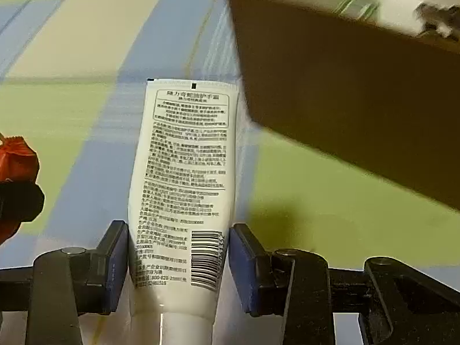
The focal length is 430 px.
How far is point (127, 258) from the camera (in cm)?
13.1
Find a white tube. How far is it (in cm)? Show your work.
Pixel: (184, 158)
Edges: (128, 213), (232, 218)
Apparent size = √((232 - 128)² + (218 - 213)²) = 104 px
Real size ≈ 3.6 cm
Distance from the camera = focal length × real size / apparent size = 430 × 3.6 / 104 = 14.9 cm
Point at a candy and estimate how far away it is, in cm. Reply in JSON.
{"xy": [8, 161], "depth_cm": 19.2}
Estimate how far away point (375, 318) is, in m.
0.07
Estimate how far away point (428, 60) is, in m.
0.19
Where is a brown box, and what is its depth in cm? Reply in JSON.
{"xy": [411, 135], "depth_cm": 22.7}
